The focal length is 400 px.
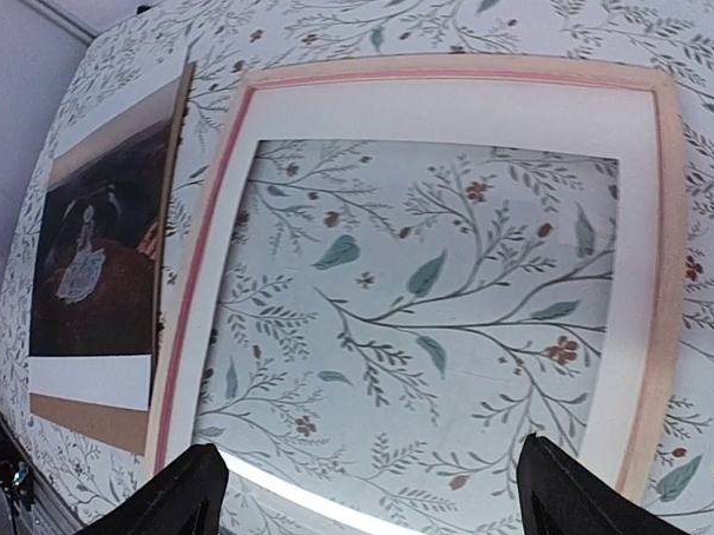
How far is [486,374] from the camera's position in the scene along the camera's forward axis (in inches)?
8.21

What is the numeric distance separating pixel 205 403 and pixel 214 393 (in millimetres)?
13

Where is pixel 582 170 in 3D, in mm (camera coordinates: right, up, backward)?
(133, 57, -208)

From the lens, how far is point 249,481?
0.25 m

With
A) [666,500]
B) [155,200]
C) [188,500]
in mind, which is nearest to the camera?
[188,500]

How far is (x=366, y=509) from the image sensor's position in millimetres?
217

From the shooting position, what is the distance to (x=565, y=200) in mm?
209

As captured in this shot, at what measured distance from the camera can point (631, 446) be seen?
6.56 inches

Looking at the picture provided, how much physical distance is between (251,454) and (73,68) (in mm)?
812

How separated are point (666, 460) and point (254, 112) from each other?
1.273 ft

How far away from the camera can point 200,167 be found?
0.34 metres

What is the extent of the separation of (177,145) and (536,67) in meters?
0.33

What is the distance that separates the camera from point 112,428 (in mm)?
319

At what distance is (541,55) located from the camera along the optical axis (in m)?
0.23

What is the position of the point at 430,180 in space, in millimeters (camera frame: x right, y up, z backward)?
(46, 54, -246)

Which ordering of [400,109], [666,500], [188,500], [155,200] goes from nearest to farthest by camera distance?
[188,500], [666,500], [400,109], [155,200]

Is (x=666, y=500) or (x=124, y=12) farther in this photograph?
(x=124, y=12)

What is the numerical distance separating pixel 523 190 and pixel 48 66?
0.85 m

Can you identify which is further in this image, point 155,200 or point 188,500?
point 155,200

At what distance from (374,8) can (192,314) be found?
0.981 ft

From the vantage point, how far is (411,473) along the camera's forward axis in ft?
0.70

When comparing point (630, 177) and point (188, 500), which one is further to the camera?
point (630, 177)

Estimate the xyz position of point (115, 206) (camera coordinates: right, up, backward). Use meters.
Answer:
(-0.263, 0.065, -0.381)
